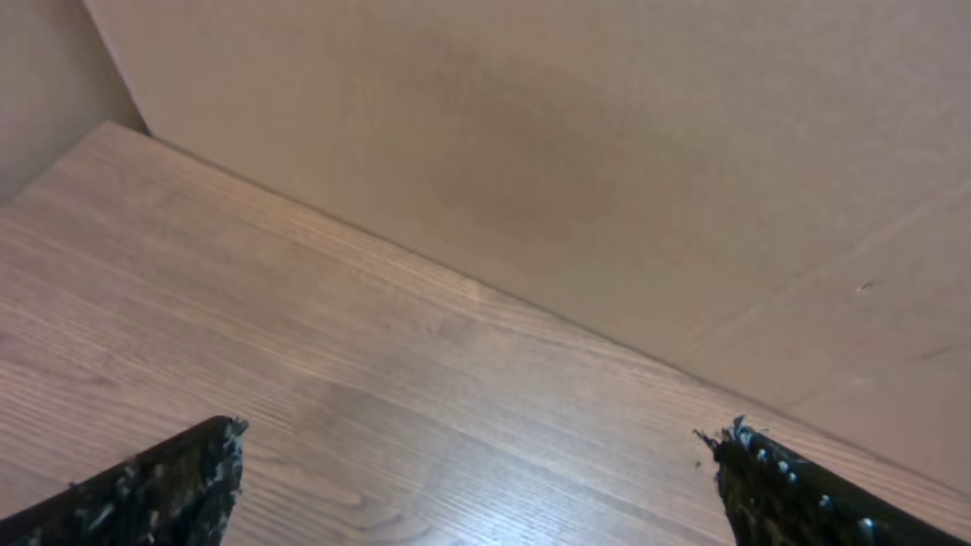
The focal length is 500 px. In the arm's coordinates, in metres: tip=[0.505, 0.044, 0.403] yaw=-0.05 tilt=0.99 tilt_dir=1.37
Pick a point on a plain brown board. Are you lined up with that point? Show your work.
Plain brown board: at (639, 156)
Where the gripper would land if lowered straight down: (385, 528)
Gap right in the picture ≈ 0.146 m
Gap up in the picture ≈ 0.236 m
Picture right, in the arm's axes = (cos(yaw), sin(yaw)) = (cos(-0.05), sin(-0.05)) = (0.999, -0.050)
Picture up, in the arm's axes = (-sin(yaw), cos(yaw)) = (0.050, 0.999)
Move = gap right · picture right + gap up · picture up = 0.146 · (0.999, -0.050) + 0.236 · (0.050, 0.999) = (0.158, 0.228) m
Target = tip + move = (0.505, 0.044) + (0.158, 0.228) = (0.663, 0.272) m
Distance to move = √(0.158² + 0.228²) = 0.277 m
Lined up (within 0.02 m)? 0.277 ≥ 0.02, so no
